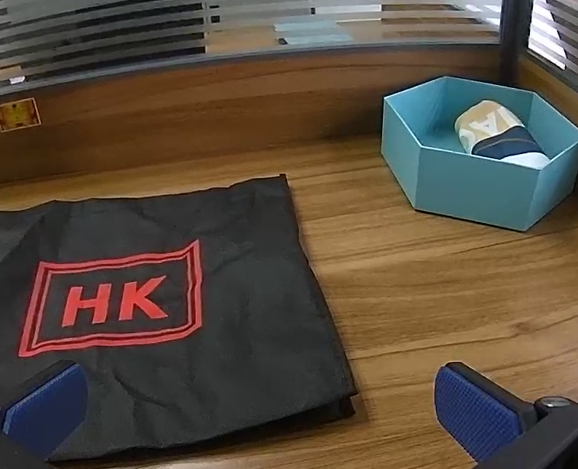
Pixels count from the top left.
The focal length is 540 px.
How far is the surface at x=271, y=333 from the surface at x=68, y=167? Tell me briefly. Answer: Roughly 45.3 cm.
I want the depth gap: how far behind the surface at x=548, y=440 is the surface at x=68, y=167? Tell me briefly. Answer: Depth difference is 67.1 cm.
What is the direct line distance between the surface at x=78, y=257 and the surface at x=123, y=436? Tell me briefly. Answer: That's roughly 25.6 cm.
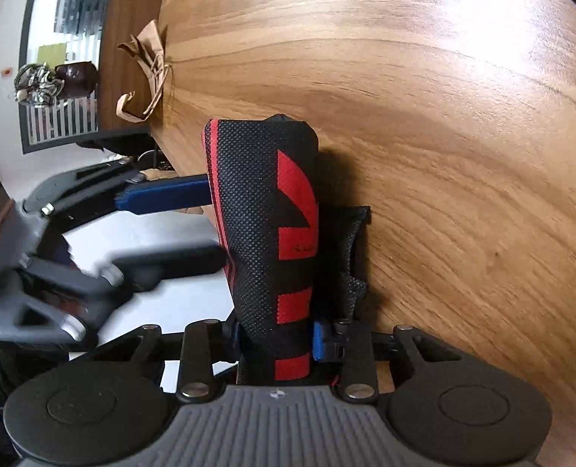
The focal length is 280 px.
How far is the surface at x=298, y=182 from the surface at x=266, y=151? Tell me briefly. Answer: Roughly 1.4 cm.
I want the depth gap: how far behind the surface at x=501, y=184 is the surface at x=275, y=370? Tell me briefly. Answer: Depth difference is 4.0 cm.
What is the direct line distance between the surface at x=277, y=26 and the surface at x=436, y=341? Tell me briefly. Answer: That's roughly 17.1 cm.
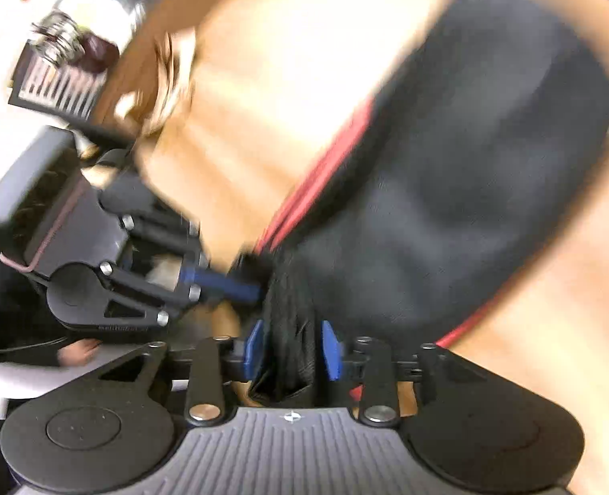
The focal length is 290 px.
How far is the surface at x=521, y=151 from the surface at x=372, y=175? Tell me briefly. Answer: Roughly 9.0 cm.
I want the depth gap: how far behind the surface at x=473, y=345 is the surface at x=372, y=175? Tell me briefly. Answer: Depth difference is 4.0 cm.
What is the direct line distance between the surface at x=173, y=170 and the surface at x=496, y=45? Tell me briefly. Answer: That's roughly 39.6 cm.
